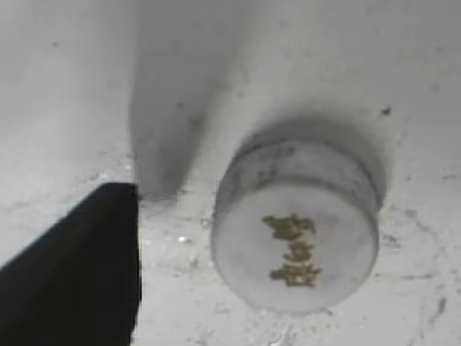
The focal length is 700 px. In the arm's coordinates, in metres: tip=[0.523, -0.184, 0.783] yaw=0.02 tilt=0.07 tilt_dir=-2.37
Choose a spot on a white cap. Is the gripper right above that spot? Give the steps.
White cap: pixel (295, 243)
Spot straight below the gripper: (321, 232)
Offset right in the image ≈ -0.004 m
Offset up in the image ≈ 0.001 m
Image right, in the arm's axes = (cos(yaw), sin(yaw)) = (cos(0.02), sin(0.02)) = (1.000, 0.020)
Image up, in the arm's axes = (-sin(yaw), cos(yaw)) = (-0.020, 1.000)
Move = offset right * image right + offset up * image up = -0.004 * (1.000, 0.020) + 0.001 * (-0.020, 1.000) = (-0.004, 0.001) m
Goal = tip + move = (0.523, -0.184) + (-0.004, 0.001) = (0.519, -0.183) m
Distance to move = sqrt((-0.004)^2 + 0.001^2) = 0.004 m
Lined up (within 0.02 m)? 0.004 < 0.02, so yes
